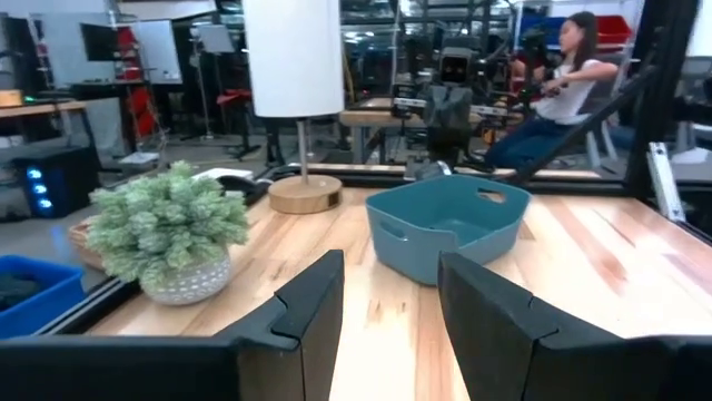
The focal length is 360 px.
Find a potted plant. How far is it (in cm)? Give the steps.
Pixel: (167, 226)
Edges: (137, 279), (193, 179)
Size in the image = sqrt((193 - 137)^2 + (279 - 179)^2) = 115 px
True size ≈ 10.4 cm
Distance from the camera = focal length * true size / size in the image = 360 * 10.4 / 115 = 32.6 cm
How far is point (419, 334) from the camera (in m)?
0.32
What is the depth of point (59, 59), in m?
3.13
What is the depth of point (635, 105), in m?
0.66
